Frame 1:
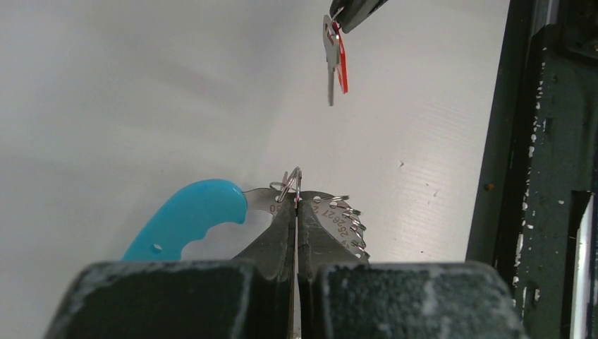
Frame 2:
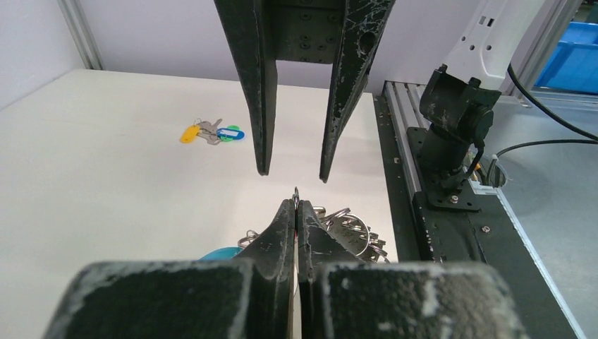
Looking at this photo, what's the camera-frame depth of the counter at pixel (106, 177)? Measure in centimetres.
Looks like 43.5 cm.
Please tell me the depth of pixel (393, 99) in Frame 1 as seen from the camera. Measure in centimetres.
Looks like 27.9 cm.
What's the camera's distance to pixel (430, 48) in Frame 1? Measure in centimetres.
I'd estimate 29.7 cm.
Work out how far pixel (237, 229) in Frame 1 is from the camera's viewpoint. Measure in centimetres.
Close to 24.1 cm.
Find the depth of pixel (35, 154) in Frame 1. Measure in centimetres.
24.6 cm, roughly.
